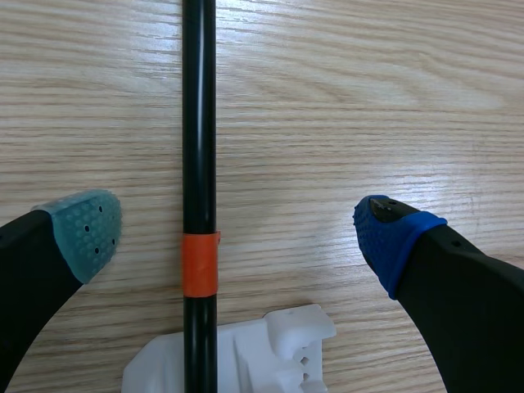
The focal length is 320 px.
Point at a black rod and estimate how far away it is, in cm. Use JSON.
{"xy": [198, 124], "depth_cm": 11.5}
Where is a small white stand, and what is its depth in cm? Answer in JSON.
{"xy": [270, 351], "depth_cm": 13.2}
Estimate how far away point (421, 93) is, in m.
0.161
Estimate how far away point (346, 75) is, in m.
0.149
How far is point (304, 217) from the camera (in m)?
0.151
